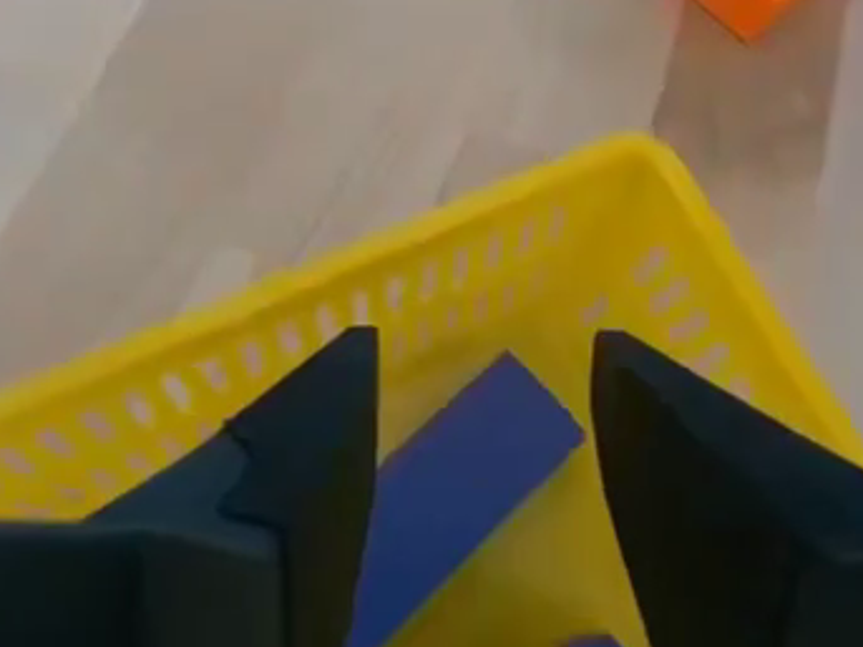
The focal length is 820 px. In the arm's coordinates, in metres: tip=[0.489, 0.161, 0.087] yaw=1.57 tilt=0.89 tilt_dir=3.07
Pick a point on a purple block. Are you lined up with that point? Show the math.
Purple block: pixel (466, 454)
Going straight down, the gripper lands at: (441, 472)
Gap right in the picture ≈ 0.005 m
Gap up in the picture ≈ 0.004 m
Picture right, in the arm's axes = (cos(yaw), sin(yaw)) = (cos(1.57), sin(1.57)) = (0.001, 1.000)
Picture up, in the arm's axes = (-sin(yaw), cos(yaw)) = (-1.000, 0.001)
Move = gap right × picture right + gap up × picture up = 0.005 × (0.001, 1.000) + 0.004 × (-1.000, 0.001) = (-0.004, 0.005) m
New position = tip + move = (0.489, 0.161) + (-0.004, 0.005) = (0.485, 0.166) m
Distance to move = √((-0.004)² + 0.005²) = 0.006 m
Lined up (within 0.02 m)? 0.006 < 0.02, so yes
